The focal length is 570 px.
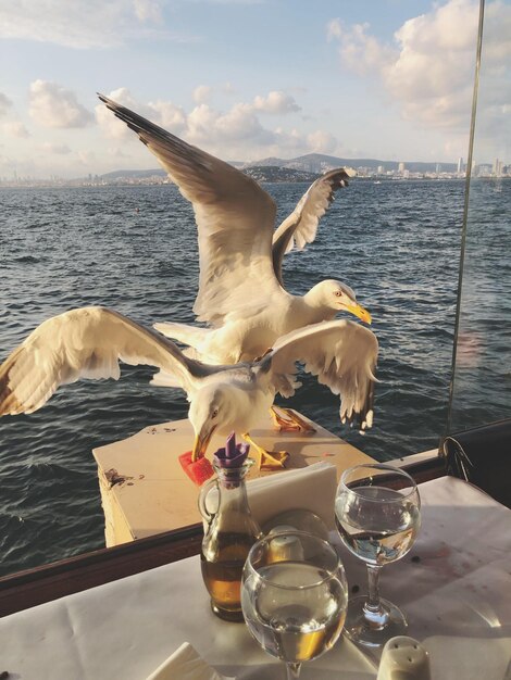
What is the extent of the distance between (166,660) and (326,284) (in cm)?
236

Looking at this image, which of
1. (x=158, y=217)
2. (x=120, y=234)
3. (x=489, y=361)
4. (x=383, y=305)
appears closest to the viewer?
(x=489, y=361)

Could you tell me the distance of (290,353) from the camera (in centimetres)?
215

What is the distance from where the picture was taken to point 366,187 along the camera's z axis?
56969mm

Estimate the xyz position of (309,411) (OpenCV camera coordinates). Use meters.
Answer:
(0.46, 0.61, 4.90)

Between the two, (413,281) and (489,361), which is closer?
(489,361)

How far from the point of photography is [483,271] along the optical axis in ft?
5.09

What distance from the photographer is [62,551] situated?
3.08m

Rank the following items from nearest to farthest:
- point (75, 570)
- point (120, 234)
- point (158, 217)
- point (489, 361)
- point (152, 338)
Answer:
1. point (75, 570)
2. point (489, 361)
3. point (152, 338)
4. point (120, 234)
5. point (158, 217)

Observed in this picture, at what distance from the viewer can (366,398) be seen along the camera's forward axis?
7.85 feet

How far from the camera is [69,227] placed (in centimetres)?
2378

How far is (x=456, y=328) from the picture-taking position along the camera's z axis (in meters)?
1.50

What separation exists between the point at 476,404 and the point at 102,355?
1.31m

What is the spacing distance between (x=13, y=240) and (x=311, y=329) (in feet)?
64.7

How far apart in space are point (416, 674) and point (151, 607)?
1.20 ft

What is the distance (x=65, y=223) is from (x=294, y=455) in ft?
84.6

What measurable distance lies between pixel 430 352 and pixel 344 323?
16.4 feet

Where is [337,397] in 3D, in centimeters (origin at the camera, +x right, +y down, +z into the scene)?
(73, 51, 514)

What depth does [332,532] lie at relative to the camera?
95 centimetres

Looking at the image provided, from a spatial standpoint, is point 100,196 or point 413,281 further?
point 100,196

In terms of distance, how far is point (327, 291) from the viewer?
2.87m

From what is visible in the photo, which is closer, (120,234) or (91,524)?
(91,524)

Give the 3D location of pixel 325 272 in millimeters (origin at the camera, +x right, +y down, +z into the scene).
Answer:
(1487, -1441, 12180)
